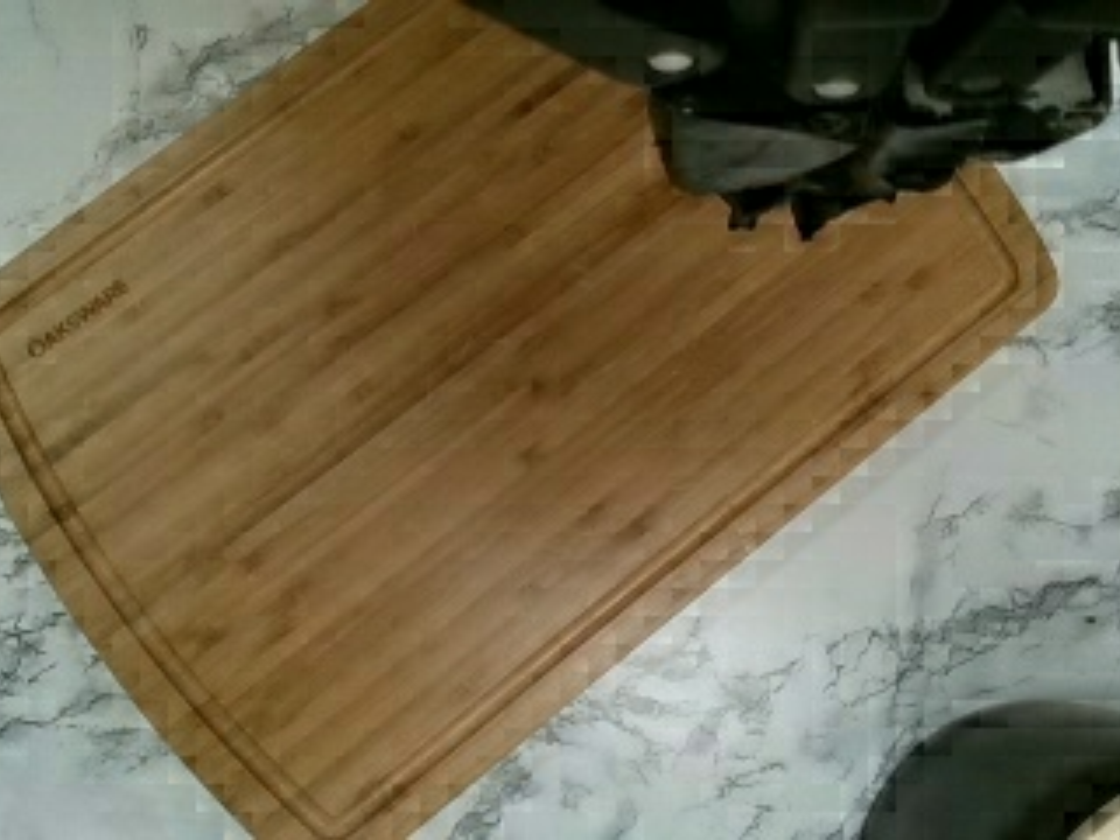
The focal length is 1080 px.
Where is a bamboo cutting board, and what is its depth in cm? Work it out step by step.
Pixel: (481, 404)
Endpoints: (266, 75), (694, 593)
Span in the image = √((694 − 266)² + (593 − 75)²) = 672 px
True span ≈ 29.4 cm
Depth = focal length × true span / span in the image = 1080 × 29.4 / 672 = 47.2 cm
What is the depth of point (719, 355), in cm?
45.4
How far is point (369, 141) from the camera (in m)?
0.47
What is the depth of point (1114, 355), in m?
0.47
